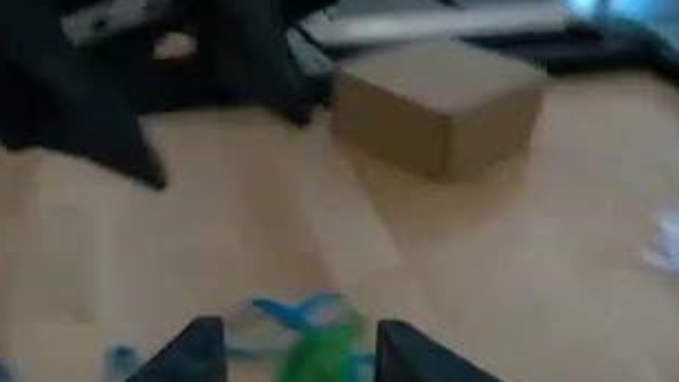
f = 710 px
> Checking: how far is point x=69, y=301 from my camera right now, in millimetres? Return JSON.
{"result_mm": 364}
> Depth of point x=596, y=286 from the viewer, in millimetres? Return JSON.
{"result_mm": 405}
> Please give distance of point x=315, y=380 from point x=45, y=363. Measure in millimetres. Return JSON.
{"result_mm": 131}
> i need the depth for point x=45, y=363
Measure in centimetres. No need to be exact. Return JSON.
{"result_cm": 32}
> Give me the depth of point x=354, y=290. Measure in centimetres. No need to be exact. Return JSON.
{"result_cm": 39}
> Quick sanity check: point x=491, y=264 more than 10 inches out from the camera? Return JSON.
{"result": true}
